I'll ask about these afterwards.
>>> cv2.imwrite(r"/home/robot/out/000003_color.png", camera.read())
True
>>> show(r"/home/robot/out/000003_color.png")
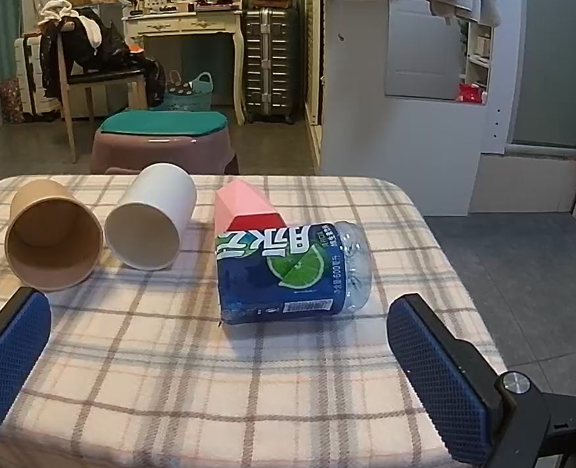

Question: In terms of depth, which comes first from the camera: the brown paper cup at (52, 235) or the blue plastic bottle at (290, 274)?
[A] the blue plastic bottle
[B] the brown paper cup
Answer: A

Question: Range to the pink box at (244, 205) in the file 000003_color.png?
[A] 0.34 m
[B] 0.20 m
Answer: A

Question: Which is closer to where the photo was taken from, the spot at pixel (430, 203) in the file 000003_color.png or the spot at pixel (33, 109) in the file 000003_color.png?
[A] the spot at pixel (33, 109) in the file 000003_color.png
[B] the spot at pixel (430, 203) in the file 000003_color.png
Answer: B

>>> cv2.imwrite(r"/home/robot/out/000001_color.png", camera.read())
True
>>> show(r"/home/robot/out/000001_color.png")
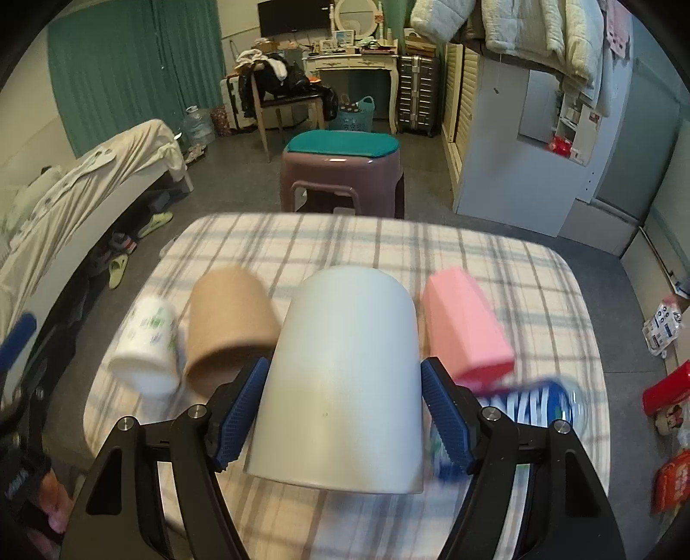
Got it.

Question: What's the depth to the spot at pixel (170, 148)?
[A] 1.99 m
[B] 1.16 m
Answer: B

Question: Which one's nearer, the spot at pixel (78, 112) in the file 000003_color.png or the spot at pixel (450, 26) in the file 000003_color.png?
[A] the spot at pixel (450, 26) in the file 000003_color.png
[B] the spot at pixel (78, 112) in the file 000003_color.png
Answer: A

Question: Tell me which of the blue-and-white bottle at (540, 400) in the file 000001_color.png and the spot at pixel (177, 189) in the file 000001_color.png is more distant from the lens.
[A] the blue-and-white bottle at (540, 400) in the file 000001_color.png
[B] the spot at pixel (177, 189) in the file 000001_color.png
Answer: B

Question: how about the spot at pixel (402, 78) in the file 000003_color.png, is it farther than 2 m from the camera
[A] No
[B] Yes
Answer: A

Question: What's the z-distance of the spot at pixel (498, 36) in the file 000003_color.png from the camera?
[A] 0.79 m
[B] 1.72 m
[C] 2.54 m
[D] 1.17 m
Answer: D

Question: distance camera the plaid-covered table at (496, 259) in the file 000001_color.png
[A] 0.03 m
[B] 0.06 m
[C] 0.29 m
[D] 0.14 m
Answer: C

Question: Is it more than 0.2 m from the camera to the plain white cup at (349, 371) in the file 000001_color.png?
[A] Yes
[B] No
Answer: B

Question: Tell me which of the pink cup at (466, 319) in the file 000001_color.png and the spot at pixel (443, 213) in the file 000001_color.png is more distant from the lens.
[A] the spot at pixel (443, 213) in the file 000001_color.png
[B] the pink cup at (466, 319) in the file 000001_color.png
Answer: A

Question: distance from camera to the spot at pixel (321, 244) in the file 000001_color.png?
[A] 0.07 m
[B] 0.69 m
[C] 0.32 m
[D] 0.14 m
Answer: C

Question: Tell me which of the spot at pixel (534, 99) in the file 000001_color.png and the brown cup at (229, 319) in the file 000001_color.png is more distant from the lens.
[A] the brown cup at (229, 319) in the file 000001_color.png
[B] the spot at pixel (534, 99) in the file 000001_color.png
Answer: B

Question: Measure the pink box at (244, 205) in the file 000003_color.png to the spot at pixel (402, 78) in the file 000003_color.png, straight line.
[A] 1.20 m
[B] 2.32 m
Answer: A

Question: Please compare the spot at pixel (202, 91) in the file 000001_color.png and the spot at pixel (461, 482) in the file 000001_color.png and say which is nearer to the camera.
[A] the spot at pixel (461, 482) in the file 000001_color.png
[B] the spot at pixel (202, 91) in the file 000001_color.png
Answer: A

